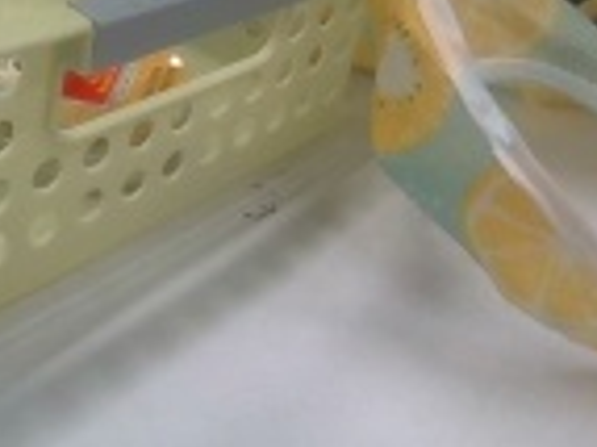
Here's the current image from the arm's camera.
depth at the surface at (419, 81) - 230 millimetres
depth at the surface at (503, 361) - 245 millimetres
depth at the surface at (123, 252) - 245 millimetres
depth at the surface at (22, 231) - 207 millimetres
